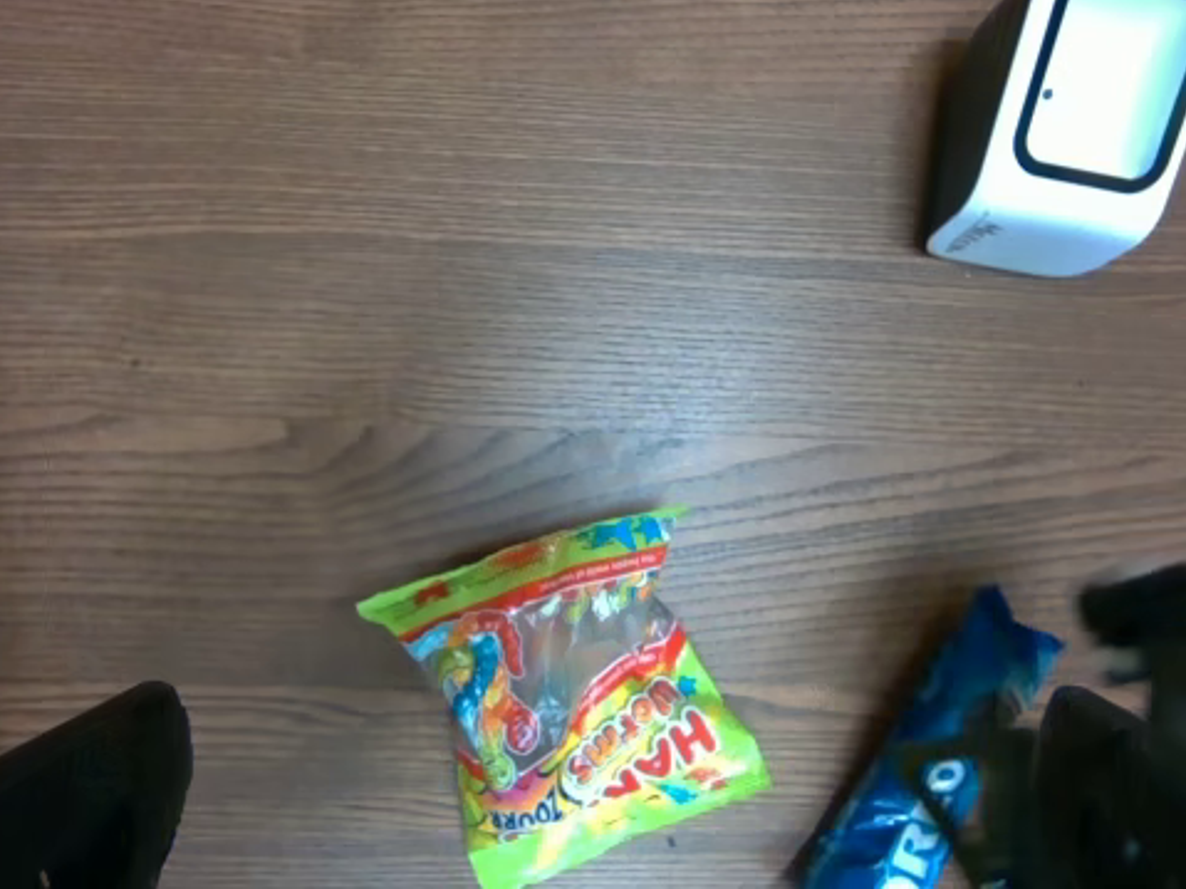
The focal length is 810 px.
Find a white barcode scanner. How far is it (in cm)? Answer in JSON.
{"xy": [1078, 85], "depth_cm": 34.0}
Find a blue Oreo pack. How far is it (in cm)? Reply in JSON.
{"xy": [880, 850], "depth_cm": 37.2}
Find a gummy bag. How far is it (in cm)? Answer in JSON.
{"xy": [605, 749], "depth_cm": 34.8}
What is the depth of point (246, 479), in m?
0.372
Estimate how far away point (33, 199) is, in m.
0.367
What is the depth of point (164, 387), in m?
0.370
